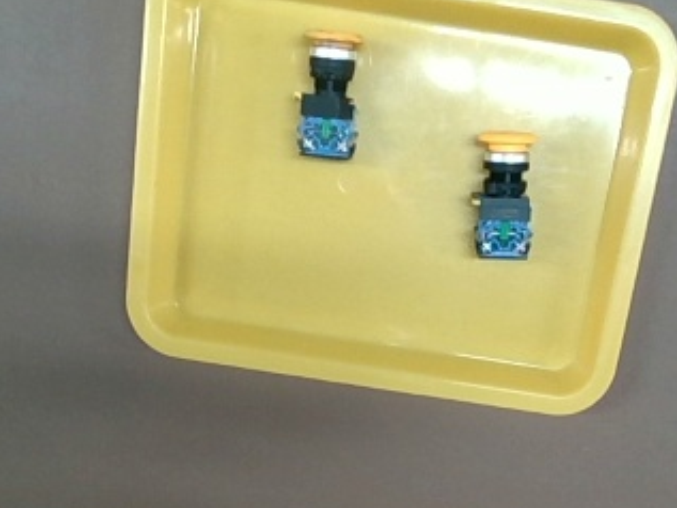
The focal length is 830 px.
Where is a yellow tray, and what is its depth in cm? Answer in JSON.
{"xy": [276, 259], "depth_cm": 57.1}
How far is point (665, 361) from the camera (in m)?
0.577
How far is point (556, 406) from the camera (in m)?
0.564
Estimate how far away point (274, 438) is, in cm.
60.3
